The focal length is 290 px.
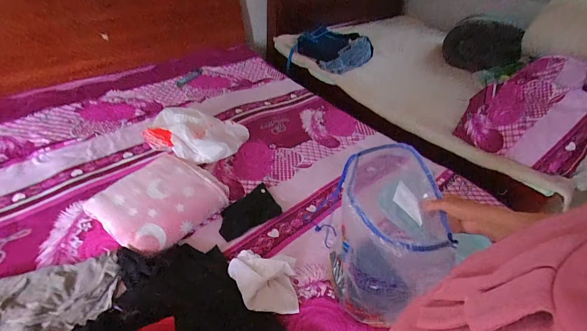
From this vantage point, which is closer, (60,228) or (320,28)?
(60,228)

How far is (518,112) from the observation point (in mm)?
1435

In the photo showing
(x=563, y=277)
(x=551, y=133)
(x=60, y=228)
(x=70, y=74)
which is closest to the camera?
(x=563, y=277)

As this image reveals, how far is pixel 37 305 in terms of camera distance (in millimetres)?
797

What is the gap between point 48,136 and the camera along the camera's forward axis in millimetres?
1356

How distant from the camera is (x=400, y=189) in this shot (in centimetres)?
81.6

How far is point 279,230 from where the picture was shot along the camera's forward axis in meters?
1.057

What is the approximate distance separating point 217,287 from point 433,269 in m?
0.604

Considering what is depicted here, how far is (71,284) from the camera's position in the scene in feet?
2.798

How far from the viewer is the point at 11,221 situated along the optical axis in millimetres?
1013

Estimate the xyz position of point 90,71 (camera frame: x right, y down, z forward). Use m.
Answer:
(-1.245, -0.577, 1.789)

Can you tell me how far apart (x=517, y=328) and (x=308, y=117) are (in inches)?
61.00

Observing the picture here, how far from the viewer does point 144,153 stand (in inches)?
51.75

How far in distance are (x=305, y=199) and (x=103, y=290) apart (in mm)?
720

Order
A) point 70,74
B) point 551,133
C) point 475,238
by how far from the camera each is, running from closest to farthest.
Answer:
point 475,238 → point 551,133 → point 70,74

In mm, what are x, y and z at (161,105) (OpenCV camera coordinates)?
(-740, -333, 1630)

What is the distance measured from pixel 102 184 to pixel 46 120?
0.587m

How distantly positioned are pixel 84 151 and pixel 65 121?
0.307 m

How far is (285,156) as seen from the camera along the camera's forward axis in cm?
135.4

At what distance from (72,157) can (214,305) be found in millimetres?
939

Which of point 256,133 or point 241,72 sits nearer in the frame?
point 256,133

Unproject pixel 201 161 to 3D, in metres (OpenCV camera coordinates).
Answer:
(-0.370, -0.017, 1.177)

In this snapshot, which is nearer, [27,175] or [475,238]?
[475,238]
